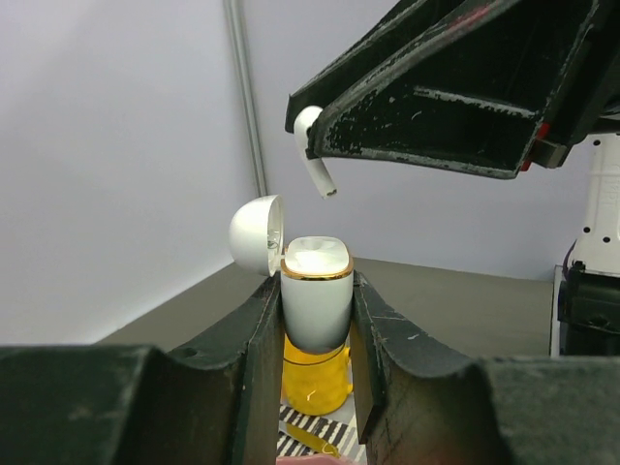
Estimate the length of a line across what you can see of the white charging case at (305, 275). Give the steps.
Actual span ≈ 5.5 cm
Edges: (254, 200), (346, 334)
Apparent span = √((346 - 254)² + (334 - 200)²) = 163 px
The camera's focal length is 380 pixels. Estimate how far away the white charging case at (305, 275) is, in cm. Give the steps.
Distance = focal length · actual span / apparent span = 380 · 5.5 / 163 = 12.8 cm
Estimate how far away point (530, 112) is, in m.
0.133
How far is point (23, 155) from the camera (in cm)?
60.1
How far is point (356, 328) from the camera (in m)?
0.108
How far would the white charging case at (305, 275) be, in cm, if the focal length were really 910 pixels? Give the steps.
Distance = focal length · actual span / apparent span = 910 · 5.5 / 163 = 30.7 cm
